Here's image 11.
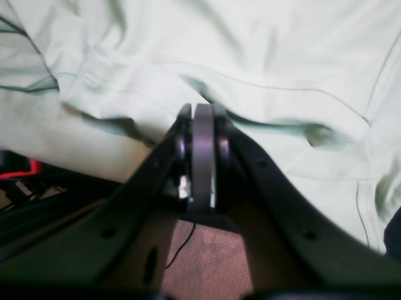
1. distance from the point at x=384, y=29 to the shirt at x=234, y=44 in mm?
120mm
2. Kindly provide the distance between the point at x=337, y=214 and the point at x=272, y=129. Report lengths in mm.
87mm
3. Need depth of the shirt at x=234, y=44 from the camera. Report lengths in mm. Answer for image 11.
203mm
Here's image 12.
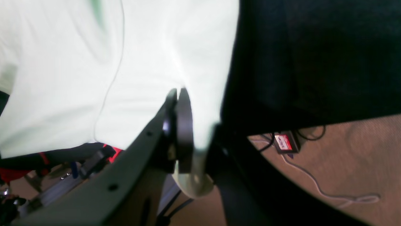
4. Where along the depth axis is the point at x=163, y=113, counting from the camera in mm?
91mm
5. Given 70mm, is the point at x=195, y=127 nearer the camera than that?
No
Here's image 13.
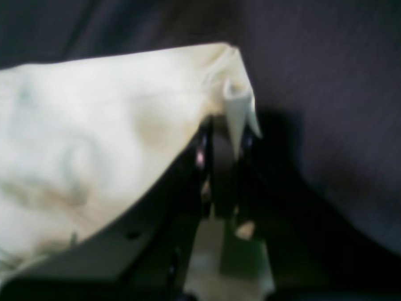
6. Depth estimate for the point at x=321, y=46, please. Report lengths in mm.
95mm
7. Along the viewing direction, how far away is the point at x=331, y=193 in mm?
107mm
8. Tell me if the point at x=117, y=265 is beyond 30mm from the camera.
Yes
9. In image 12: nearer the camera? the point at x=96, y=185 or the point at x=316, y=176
The point at x=96, y=185
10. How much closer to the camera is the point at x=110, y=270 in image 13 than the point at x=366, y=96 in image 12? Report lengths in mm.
61mm
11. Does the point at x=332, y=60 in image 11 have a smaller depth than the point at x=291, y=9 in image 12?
No
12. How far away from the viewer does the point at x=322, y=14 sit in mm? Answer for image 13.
93mm
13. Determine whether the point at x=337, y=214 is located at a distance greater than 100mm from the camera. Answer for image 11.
Yes
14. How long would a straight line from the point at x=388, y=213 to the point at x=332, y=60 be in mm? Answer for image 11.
135mm
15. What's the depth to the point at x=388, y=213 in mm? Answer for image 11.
209mm
